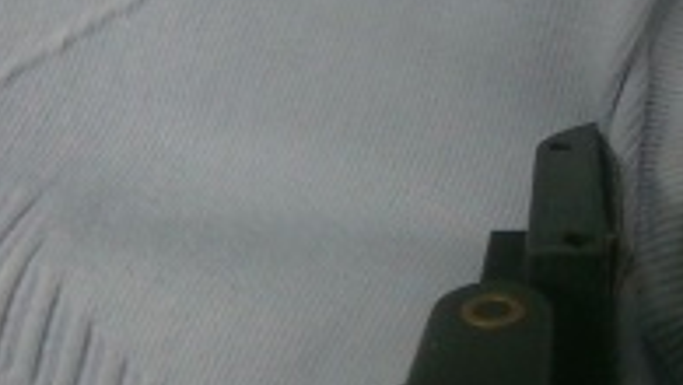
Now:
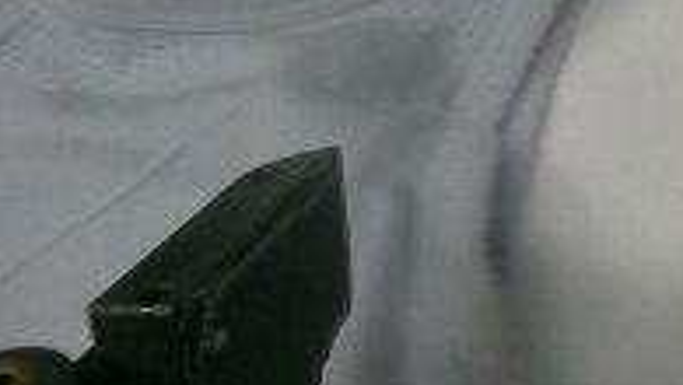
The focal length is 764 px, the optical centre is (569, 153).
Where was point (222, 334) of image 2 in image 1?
on the gripper
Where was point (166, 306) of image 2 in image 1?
on the gripper
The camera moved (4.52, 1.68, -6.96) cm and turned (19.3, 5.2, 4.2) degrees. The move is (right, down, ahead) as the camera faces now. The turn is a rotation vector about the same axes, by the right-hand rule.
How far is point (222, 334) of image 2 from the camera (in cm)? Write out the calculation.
Match in image 1: it moves with the camera, so can't triangulate
Depth by eye ≈ 6.6 cm
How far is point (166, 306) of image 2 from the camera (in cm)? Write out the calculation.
Match in image 1: it moves with the camera, so can't triangulate
Depth by eye ≈ 6.2 cm
